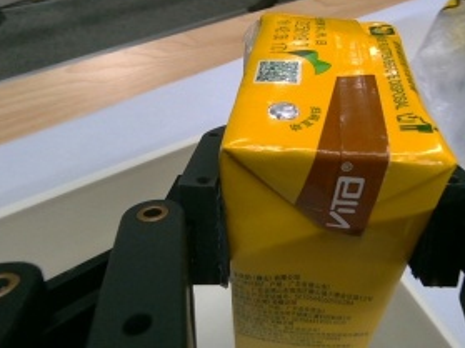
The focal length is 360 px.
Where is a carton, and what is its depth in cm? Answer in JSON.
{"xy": [332, 165], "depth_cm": 6.7}
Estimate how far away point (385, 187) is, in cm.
7.0
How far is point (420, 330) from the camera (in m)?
0.176
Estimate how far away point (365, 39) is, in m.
0.100
